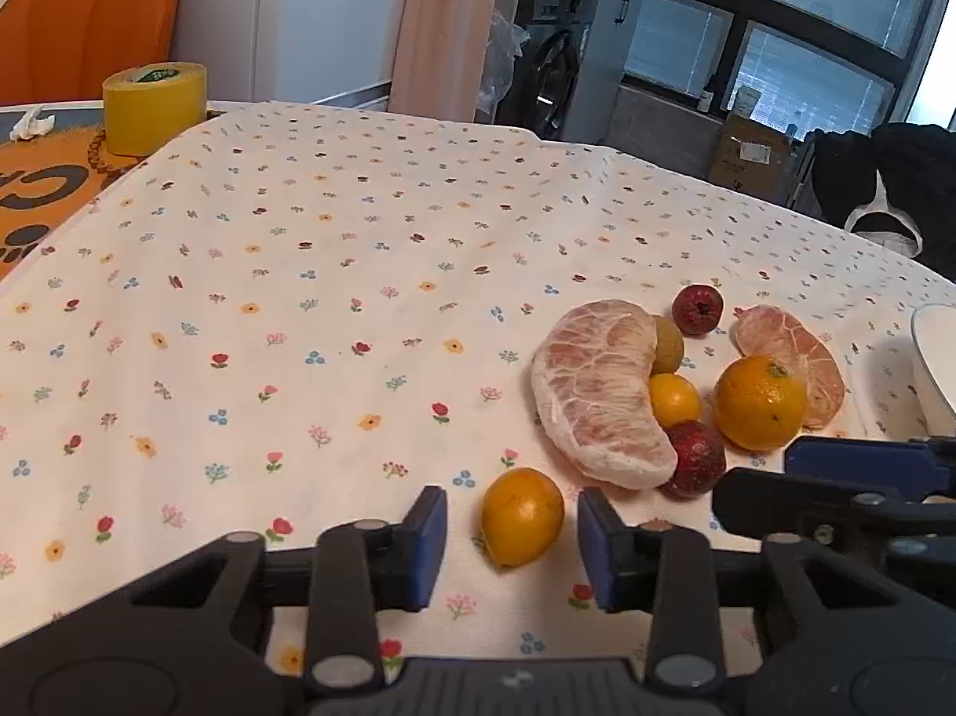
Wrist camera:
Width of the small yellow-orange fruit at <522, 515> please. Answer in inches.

approx. 1.1 in

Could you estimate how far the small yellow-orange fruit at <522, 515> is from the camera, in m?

approx. 0.154 m

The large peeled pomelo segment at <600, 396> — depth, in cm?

approx. 19.7 cm

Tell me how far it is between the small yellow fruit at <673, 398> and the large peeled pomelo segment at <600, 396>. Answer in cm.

approx. 2.8 cm

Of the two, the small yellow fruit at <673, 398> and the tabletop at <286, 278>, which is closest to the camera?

the small yellow fruit

